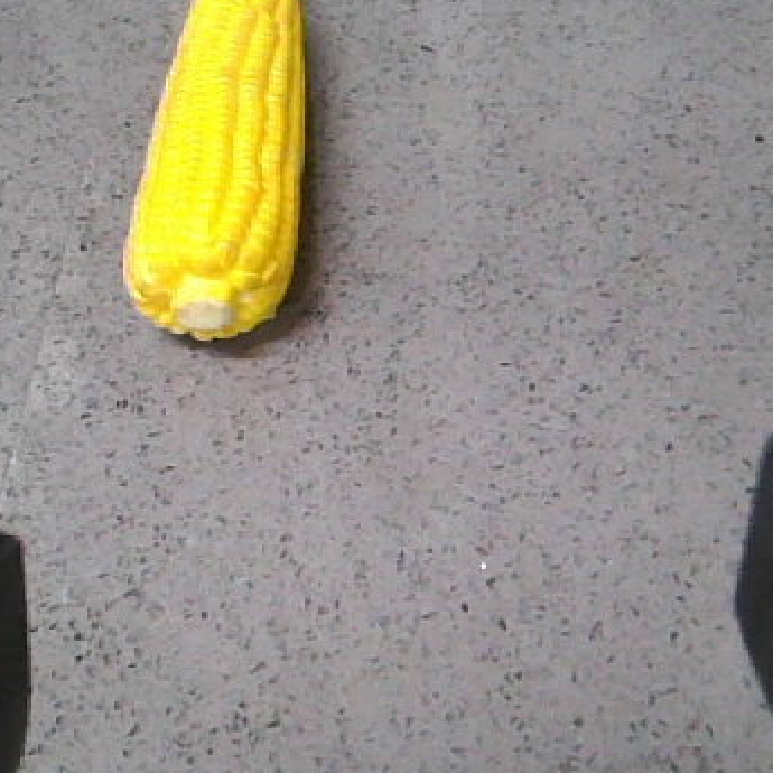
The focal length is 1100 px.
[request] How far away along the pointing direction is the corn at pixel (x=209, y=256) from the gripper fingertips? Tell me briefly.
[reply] Around 0.193 meters to go.
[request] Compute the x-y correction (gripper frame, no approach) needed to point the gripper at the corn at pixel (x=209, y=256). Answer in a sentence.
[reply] It's 0.045 meters to the left and 0.036 meters down.
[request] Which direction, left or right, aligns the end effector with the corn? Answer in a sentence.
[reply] For the corn, it's left.
